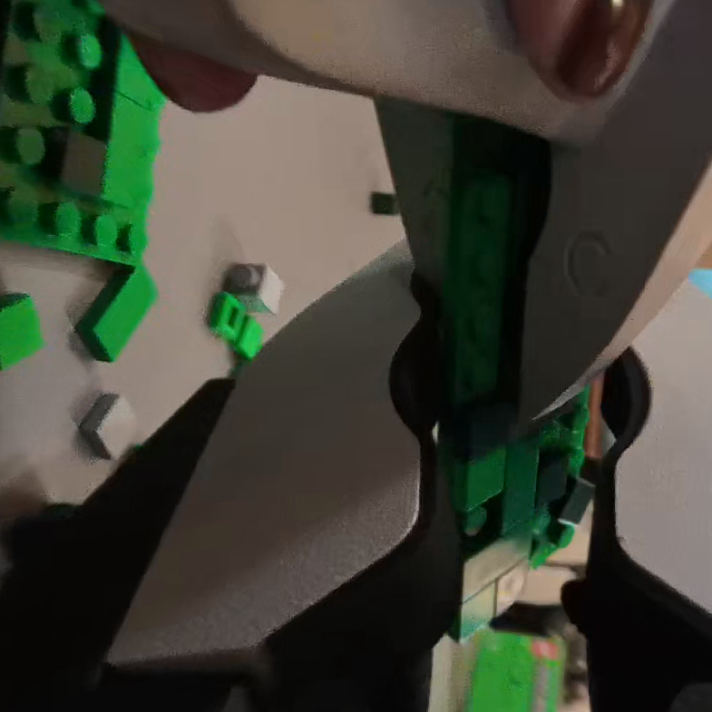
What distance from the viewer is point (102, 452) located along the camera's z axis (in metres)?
0.131

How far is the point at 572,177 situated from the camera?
8.0 cm

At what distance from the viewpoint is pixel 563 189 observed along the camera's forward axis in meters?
0.082

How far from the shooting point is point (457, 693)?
0.571m

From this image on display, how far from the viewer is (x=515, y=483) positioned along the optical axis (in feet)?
0.357

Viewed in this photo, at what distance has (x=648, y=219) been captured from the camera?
0.241ft

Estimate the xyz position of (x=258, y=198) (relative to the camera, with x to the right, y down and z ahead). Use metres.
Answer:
(-0.021, -0.037, 0.175)

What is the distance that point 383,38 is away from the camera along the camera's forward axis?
54mm

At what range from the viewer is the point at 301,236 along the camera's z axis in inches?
7.94

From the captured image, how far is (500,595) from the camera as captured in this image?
0.118m
